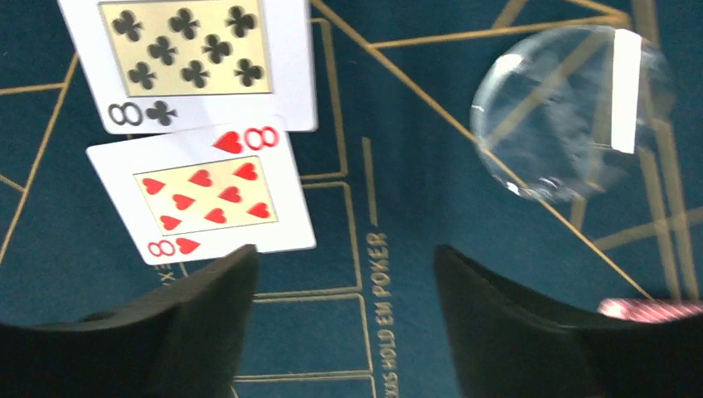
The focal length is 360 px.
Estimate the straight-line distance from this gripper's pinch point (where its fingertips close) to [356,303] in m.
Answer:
0.05

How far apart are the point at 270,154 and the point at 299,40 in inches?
1.82

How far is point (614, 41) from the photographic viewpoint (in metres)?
0.12

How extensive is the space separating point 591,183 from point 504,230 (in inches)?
1.53

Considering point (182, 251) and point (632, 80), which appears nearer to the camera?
point (632, 80)

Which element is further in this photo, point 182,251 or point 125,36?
point 182,251

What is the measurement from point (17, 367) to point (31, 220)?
0.17 metres

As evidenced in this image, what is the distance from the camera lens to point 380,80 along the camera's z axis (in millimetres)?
132

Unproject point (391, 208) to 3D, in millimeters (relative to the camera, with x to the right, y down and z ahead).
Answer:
(17, 3, 157)

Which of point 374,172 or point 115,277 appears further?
point 115,277

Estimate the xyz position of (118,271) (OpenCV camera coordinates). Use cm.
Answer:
(-12.1, 3.6, 18.3)

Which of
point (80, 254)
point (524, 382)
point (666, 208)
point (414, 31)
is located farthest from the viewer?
point (80, 254)

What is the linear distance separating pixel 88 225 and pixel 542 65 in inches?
8.18

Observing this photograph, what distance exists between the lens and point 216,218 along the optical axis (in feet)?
0.54

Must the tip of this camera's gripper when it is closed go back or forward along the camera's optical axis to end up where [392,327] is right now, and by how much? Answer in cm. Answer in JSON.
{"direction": "forward", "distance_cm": 4.1}

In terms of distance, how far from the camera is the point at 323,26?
0.409ft

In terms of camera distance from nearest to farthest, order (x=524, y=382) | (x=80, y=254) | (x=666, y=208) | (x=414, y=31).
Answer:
(x=524, y=382) → (x=414, y=31) → (x=666, y=208) → (x=80, y=254)

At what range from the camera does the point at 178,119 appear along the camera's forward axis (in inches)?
5.65

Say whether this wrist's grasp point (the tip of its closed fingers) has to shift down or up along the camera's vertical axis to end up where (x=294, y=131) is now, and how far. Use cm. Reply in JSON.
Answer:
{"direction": "up", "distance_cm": 4.7}

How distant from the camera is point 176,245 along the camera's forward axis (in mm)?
173

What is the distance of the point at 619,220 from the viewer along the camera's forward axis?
15.3 centimetres

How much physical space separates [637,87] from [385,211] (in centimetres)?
10.3

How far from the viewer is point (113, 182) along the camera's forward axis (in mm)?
159

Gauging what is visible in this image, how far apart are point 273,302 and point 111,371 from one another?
132 mm

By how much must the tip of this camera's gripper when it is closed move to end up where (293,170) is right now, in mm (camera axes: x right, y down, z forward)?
(-23, -32, 2)

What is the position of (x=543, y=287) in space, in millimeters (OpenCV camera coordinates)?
(92, 41, 172)

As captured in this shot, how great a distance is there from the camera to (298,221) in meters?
0.16
